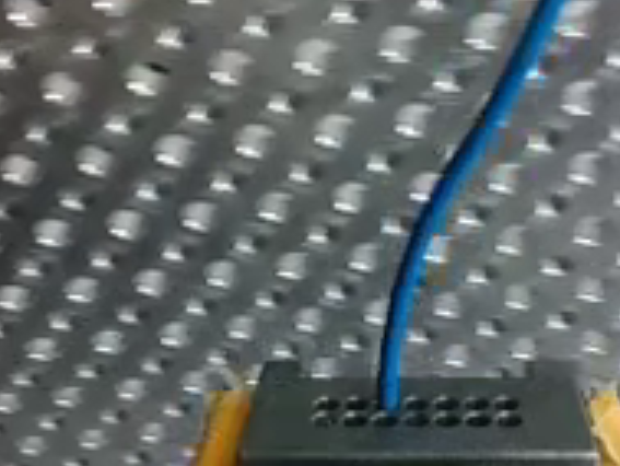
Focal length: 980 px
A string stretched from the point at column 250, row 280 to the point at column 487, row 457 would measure 16.8 cm.
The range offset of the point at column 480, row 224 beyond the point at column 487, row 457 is 14.6 cm.
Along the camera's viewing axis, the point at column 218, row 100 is 23.7 cm out.
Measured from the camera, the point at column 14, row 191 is 25.9 cm away.
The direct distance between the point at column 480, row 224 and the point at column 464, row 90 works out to 3.9 cm.
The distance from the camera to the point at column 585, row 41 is 22.0 cm.
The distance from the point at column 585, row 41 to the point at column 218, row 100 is 8.6 cm.
